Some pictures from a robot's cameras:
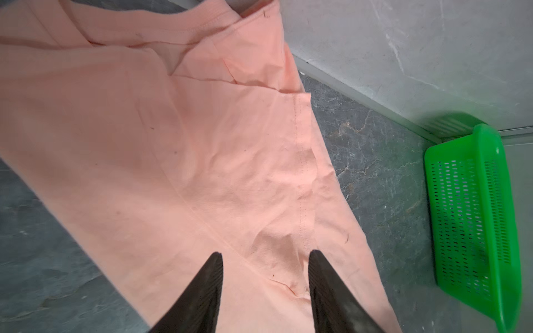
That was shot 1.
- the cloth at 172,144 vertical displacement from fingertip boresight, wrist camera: 3 cm up
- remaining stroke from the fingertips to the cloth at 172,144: 9 cm
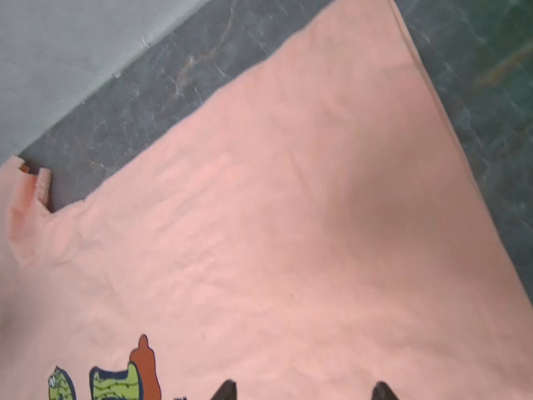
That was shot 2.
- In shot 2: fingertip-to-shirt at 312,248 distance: 9 cm
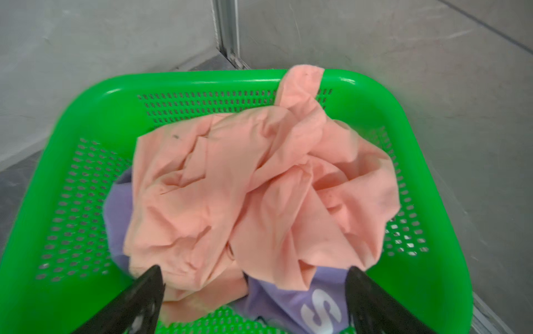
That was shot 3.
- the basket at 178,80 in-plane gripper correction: 9 cm left; 7 cm up
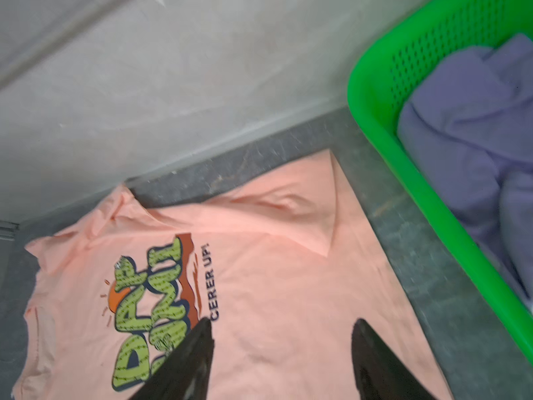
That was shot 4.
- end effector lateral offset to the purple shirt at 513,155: 24 cm right
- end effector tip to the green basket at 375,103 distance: 25 cm
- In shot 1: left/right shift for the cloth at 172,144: 8 cm left
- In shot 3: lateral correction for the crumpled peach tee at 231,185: Left
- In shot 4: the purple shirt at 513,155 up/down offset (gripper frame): 2 cm up
